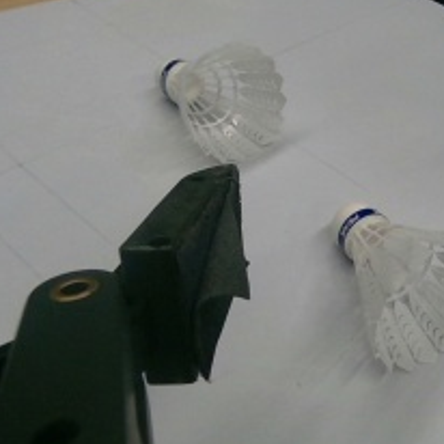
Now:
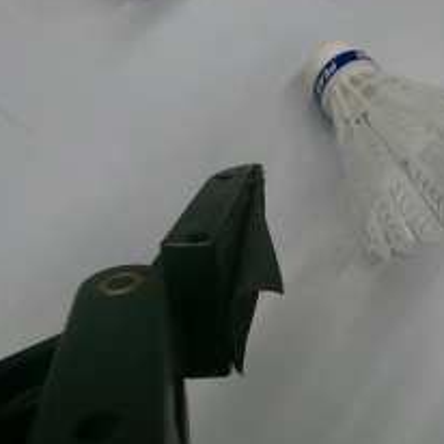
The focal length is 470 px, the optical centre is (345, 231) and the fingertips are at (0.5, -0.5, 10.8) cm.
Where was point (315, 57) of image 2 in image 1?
[342, 211]
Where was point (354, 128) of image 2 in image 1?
[370, 261]
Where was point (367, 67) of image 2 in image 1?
[381, 220]
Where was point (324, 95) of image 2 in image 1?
[347, 238]
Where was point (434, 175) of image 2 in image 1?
[430, 309]
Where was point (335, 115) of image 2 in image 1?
[354, 253]
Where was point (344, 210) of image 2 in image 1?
[355, 330]
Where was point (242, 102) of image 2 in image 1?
[279, 241]
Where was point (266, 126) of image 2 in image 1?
[295, 260]
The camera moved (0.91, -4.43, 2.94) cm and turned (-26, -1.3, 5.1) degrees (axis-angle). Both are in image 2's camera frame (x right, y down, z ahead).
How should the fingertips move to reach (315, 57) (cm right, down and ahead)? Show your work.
Same point in image 1: (342, 211)
Lens distortion: small
Corrected for the turn = (342, 211) rotated by (26, 1.3, -5.1) degrees = (341, -23)
Disparity in y = -23 − 57 = -80 px
Pixels from centre = -23 − 231 = -254 px
Depth = (focal length × move down − pixels from centre × move ahead) / disparity = (470 × (-4.43) − (-254) × 2.94) / (-80) = (-2082.1 − (-746.76)) / (-80) = -1335.34 / (-80) = 16.7 cm
Right of the camera = (x − centre x) × depth / focal length = (315 − 345) × 16.7 / 470 = -1.1 cm
Down from the camera = (y − centre y) × depth / focal length = (57 − 231) × 16.7 / 470 = -6.2 cm
From the fingertips = (right, down, depth) − fingertips = (-1.1, -6.2, 16.7) − (0.5, -0.5, 10.8) = (-1.6, -5.7, 5.9) cm
Would the fingertips close on that exact spot? no
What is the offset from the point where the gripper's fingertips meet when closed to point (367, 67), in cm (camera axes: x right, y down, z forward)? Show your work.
Same point in image 1: (381, 220)
Lens distortion: small
Corrected for the turn = (381, 220) rotated by (26, 1.3, -5.1) degrees = (385, -16)
Disparity in y = -16 − 67 = -83 px
Pixels from centre = -16 − 231 = -247 px
Depth = (focal length × move down − pixels from centre × move ahead) / disparity = (470 × (-4.43) − (-247) × 2.94) / (-83) = (-2082.1 − (-726.18)) / (-83) = -1355.92 / (-83) = 16.3 cm
Right of the camera = (x − centre x) × depth / focal length = (367 − 345) × 16.3 / 470 = 0.8 cm
Down from the camera = (y − centre y) × depth / focal length = (67 − 231) × 16.3 / 470 = -5.7 cm
From the fingertips = (right, down, depth) − fingertips = (0.8, -5.7, 16.3) − (0.5, -0.5, 10.8) = (0.3, -5.2, 5.5) cm
Would the fingertips close on that exact spot? no
